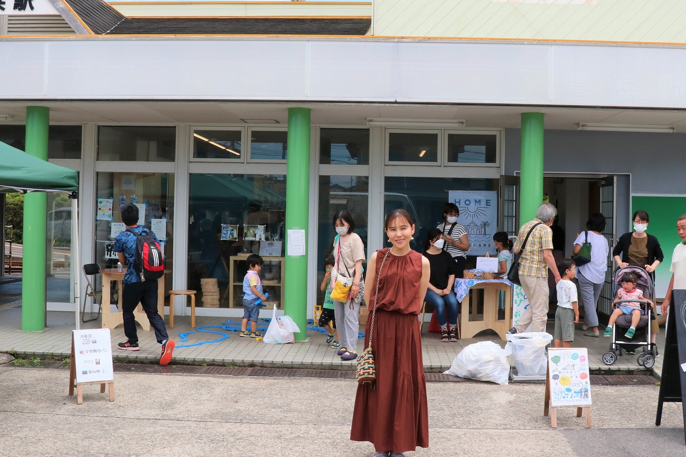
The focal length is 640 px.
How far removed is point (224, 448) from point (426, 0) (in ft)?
23.4

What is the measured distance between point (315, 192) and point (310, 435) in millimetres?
5284

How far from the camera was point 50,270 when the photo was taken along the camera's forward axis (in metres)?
10.6

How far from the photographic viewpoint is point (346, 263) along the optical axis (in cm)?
740

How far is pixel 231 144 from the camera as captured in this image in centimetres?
1020

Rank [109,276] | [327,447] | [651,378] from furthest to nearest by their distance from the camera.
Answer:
[109,276] > [651,378] > [327,447]

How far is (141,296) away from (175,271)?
8.81ft

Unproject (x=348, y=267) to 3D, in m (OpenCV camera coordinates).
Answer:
(0.07, 0.44, 7.40)

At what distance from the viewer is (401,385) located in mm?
4394

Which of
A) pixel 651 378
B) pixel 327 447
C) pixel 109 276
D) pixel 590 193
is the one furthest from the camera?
pixel 590 193

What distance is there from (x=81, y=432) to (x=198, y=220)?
5.35 m

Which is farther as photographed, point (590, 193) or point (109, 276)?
point (590, 193)

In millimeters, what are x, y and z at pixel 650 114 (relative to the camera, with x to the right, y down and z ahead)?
(4014, -1481, 8103)

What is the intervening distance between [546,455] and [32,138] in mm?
7527

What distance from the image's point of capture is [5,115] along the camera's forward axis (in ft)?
32.5

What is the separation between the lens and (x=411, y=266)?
4.49 metres

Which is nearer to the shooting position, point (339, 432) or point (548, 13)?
point (339, 432)

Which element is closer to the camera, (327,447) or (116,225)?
(327,447)

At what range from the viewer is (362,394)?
14.8 ft

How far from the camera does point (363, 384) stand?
4473 mm

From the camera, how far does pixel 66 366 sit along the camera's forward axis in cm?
757

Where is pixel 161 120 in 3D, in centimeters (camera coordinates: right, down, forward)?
(-279, -167, 1003)

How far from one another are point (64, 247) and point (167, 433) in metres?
6.36
